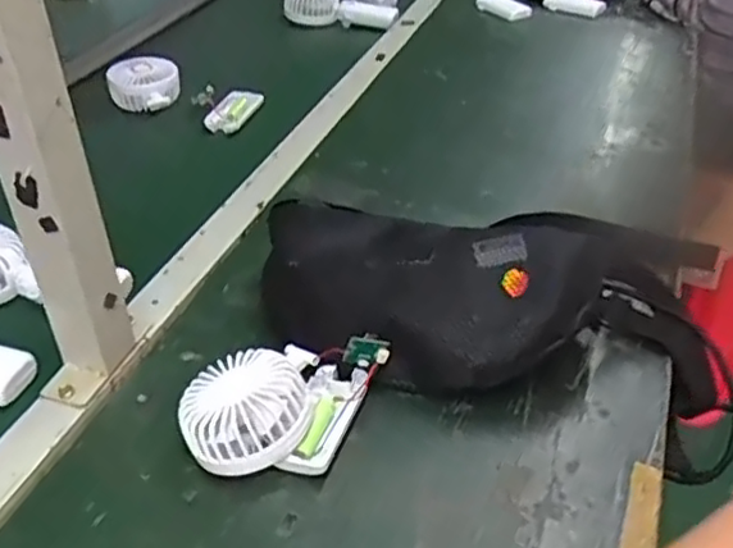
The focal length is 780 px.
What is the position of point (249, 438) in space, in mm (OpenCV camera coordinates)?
(-76, 106, 506)

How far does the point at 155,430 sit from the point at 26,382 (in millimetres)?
117

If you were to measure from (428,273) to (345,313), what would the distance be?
70 mm

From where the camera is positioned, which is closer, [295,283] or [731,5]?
[295,283]

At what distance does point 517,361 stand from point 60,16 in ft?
4.093

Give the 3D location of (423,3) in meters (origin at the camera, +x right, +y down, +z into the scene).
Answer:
(0.090, -0.426, 1.232)

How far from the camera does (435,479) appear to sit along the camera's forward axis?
1.708 feet

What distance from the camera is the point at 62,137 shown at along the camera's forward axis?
0.498m

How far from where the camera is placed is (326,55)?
121.3 centimetres

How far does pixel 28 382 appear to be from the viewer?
0.597 m

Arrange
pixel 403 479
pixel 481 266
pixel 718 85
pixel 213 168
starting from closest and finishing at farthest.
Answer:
pixel 403 479, pixel 481 266, pixel 213 168, pixel 718 85

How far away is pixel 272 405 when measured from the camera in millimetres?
512

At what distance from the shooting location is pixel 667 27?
112.0cm

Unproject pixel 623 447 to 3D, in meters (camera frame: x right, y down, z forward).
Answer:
(0.172, 0.116, 0.524)

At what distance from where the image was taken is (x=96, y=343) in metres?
0.578

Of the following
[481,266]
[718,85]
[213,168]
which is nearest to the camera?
[481,266]

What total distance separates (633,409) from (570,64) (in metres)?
0.693

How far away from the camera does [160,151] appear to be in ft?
3.408

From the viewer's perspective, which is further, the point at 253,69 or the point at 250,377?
the point at 253,69

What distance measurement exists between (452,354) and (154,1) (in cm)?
139.1

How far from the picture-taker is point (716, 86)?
3.746 ft

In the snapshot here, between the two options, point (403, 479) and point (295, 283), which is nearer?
point (403, 479)

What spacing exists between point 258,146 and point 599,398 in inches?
29.47
